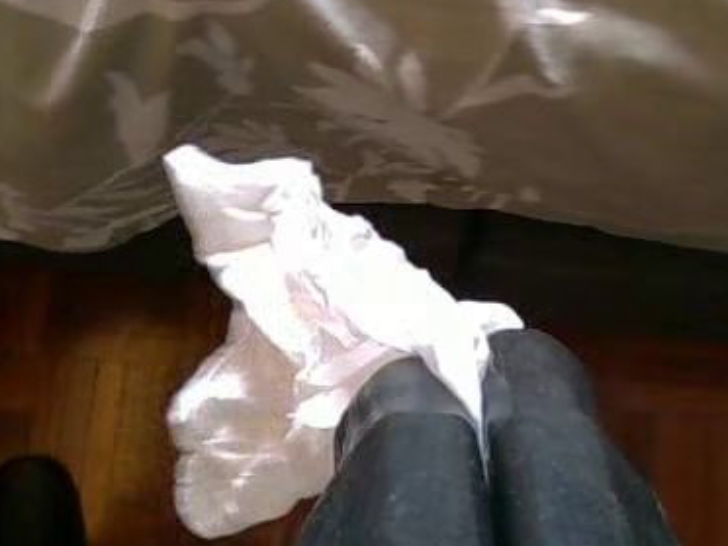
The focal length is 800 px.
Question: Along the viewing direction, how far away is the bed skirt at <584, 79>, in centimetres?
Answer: 31.1 centimeters

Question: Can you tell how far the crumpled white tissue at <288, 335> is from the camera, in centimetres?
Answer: 11.4 centimeters

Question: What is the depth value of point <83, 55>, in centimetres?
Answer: 32.4 centimeters

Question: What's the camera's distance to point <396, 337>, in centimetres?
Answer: 9.4 centimeters

